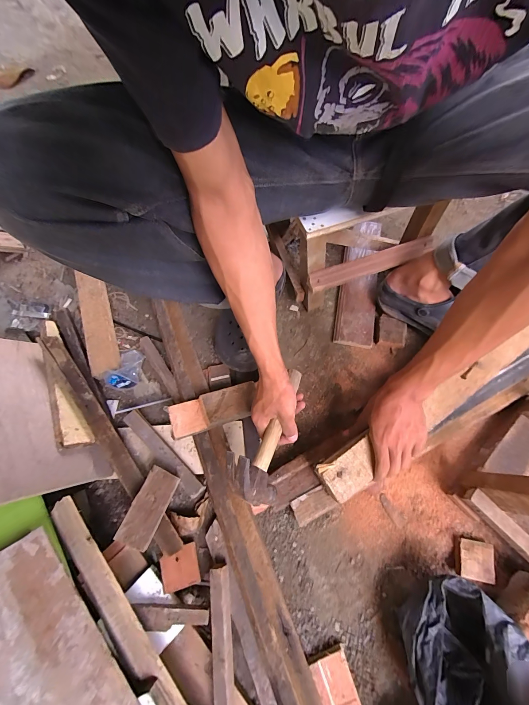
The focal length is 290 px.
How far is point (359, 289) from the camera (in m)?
0.698
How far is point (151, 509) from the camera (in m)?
0.480
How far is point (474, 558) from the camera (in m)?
0.500
